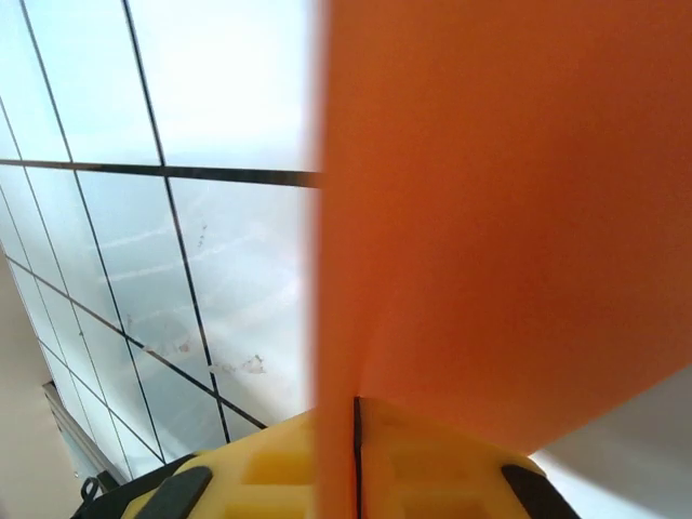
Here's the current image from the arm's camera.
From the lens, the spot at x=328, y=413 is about eight centimetres away.
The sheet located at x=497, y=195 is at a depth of eight centimetres.
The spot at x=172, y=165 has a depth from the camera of fifteen centimetres.
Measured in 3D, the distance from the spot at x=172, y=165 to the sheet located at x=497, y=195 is twelve centimetres.
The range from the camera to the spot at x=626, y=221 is seven centimetres.
